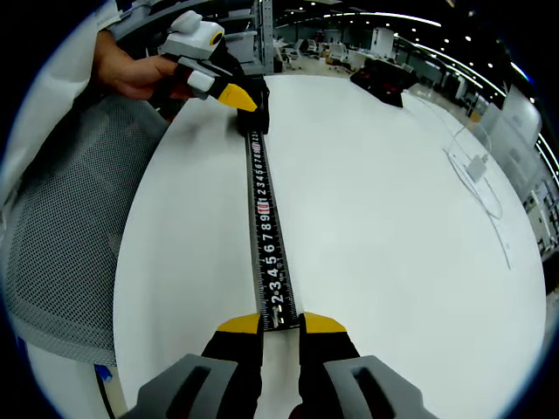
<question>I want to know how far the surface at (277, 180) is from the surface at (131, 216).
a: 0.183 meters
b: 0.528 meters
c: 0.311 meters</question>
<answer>a</answer>
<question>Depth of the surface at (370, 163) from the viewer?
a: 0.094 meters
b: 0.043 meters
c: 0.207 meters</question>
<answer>c</answer>
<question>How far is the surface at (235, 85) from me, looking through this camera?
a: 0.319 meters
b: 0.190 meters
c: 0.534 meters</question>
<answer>b</answer>
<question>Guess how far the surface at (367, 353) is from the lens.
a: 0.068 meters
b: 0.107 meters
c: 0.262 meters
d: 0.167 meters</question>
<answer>b</answer>
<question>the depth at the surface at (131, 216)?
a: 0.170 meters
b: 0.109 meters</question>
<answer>a</answer>
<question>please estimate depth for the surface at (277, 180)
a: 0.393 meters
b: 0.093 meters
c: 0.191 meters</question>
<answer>c</answer>
